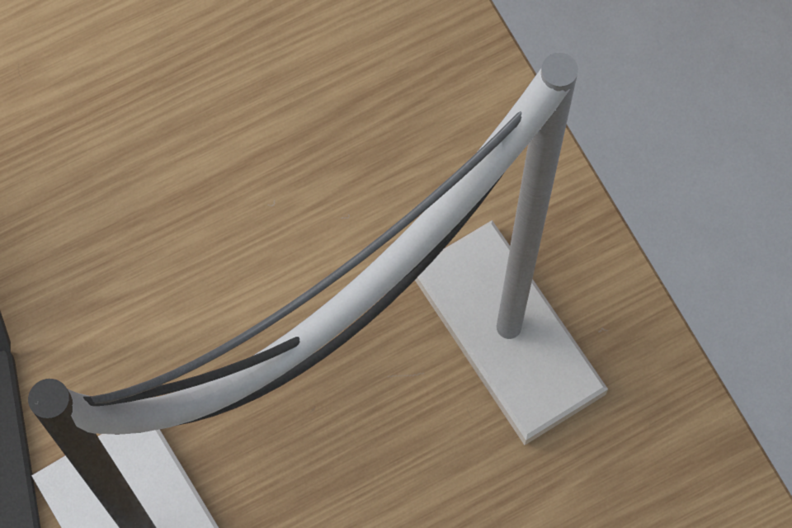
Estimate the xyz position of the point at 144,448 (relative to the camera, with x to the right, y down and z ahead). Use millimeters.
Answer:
(-127, 93, 940)

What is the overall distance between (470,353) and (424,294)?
44 mm

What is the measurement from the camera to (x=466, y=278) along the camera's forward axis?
3.180ft

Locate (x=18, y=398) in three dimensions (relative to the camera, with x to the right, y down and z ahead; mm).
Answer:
(-193, 69, 953)

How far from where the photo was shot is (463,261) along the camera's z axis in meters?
0.972

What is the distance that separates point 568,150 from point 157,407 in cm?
35.3

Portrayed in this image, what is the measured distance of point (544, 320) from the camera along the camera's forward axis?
96.2 cm

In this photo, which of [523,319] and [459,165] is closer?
[523,319]

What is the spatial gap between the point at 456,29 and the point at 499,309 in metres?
0.184

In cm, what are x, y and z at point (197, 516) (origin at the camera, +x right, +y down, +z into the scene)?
(-9.9, 12.6, 92.9)

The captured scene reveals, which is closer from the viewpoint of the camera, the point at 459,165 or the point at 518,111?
the point at 518,111

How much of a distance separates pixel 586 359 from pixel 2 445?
0.301 metres

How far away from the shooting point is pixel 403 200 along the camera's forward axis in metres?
0.999

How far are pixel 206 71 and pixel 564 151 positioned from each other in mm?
201

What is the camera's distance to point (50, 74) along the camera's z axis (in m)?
1.023

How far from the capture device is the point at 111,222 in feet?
3.265

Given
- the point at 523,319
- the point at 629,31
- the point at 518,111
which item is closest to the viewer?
the point at 518,111

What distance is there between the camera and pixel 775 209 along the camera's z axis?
183.6cm

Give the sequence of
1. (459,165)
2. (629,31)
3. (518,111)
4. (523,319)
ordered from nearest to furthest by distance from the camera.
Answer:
1. (518,111)
2. (523,319)
3. (459,165)
4. (629,31)

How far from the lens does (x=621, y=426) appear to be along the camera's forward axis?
959mm

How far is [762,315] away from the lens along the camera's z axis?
1.801 meters

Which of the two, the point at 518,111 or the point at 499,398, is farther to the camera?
the point at 499,398

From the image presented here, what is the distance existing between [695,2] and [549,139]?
1247 mm
